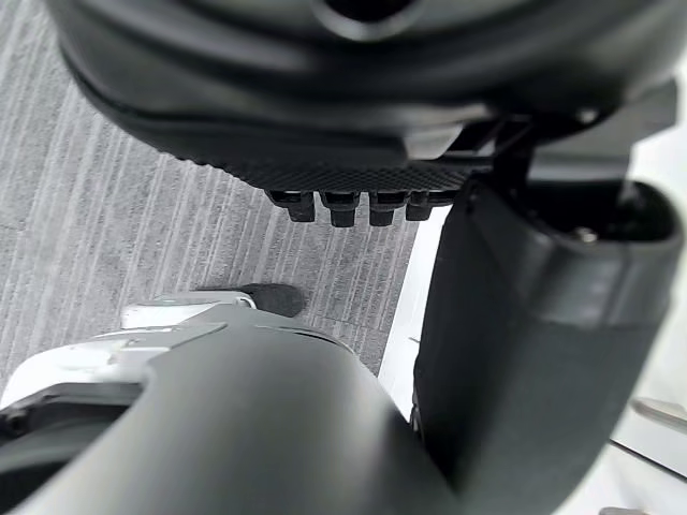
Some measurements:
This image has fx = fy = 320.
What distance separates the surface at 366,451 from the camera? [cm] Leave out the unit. 6.0
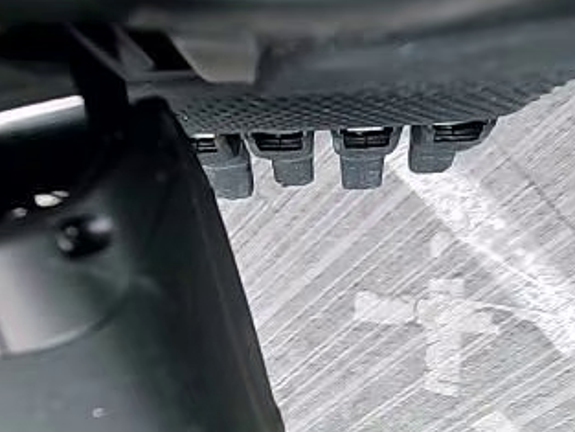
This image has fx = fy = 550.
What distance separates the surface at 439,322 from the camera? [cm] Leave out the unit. 64.0
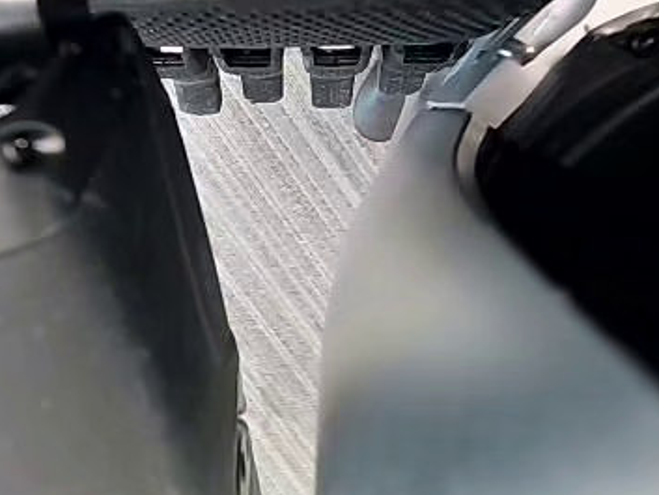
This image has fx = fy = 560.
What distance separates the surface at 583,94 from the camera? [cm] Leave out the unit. 8.5
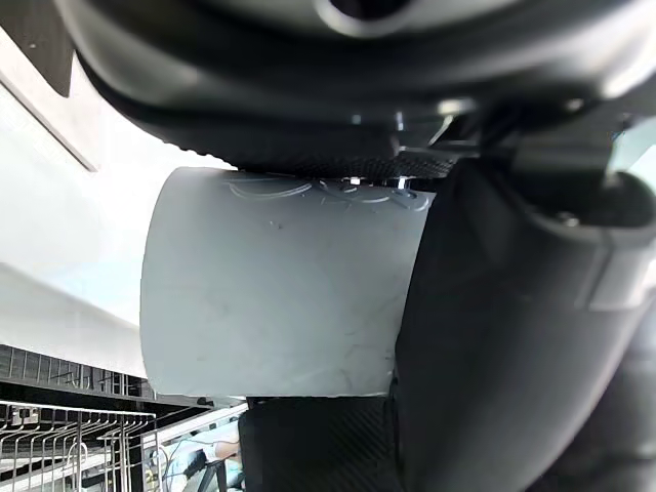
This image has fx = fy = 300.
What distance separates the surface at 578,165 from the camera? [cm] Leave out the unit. 4.4
